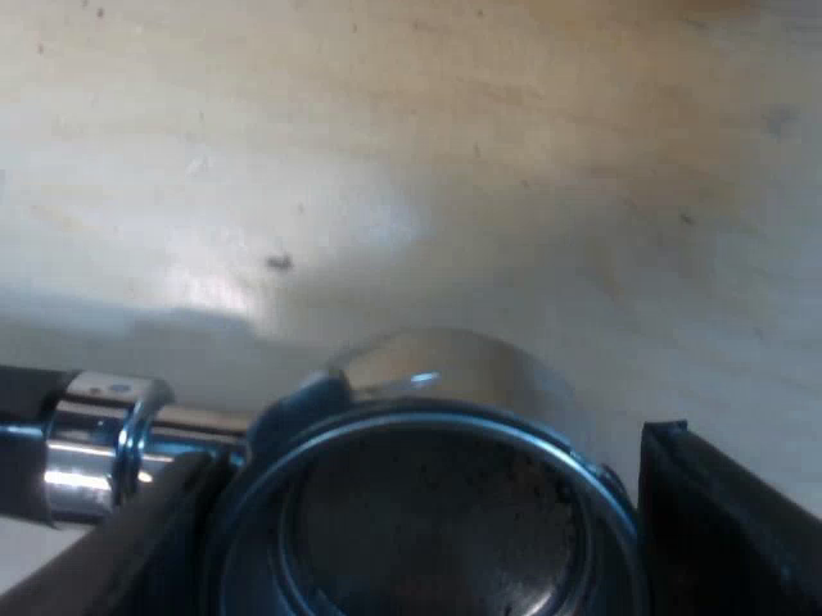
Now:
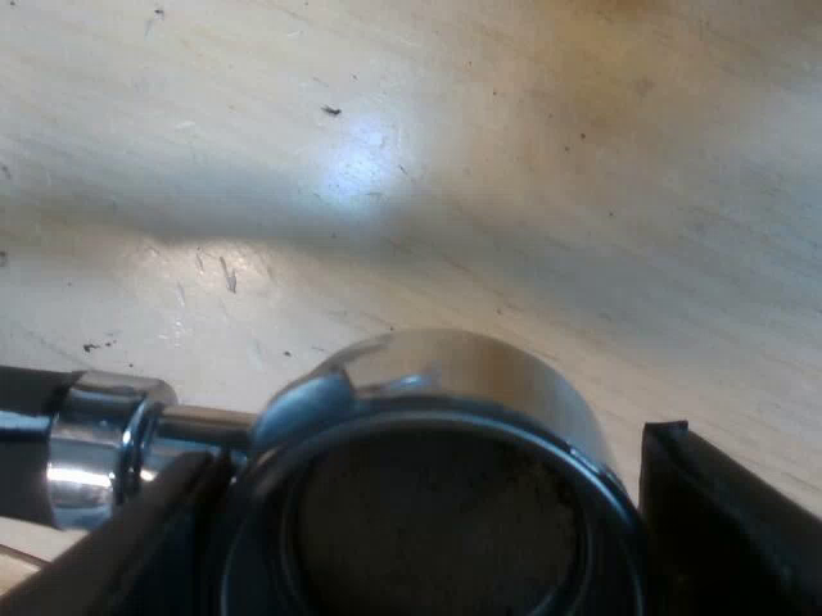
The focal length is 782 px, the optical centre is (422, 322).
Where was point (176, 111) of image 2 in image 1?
[60, 298]
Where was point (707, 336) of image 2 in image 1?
out of view
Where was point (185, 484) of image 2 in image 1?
on the gripper
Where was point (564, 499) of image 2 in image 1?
moved
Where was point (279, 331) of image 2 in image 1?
hidden
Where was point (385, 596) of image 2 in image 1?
moved
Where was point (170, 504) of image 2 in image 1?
on the gripper
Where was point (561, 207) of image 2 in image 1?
[674, 333]
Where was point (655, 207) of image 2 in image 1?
out of view
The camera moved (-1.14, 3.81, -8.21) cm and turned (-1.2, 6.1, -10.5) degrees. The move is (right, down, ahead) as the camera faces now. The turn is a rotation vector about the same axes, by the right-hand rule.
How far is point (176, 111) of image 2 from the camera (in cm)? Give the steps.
Match in image 1: (60, 298)
Lens distortion: small
Without the rotation = (60, 298) rotated by (1.2, -6.1, 10.5) degrees = (-34, 202)
Disparity in x = -34 - 176 = -210 px
Pixels from centre = -34 - 422 = -456 px
Depth = (focal length · move right - pixels from centre · move ahead) / disparity = (782 · (-1.14) - (-456) · (-8.21)) / (-210) = (-891.48 - 3743.76) / (-210) = -4635.24 / (-210) = 22.1 cm
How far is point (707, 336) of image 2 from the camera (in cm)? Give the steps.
Match in image 1: out of view, so can't triangulate
Estimated depth ≈ 23.0 cm
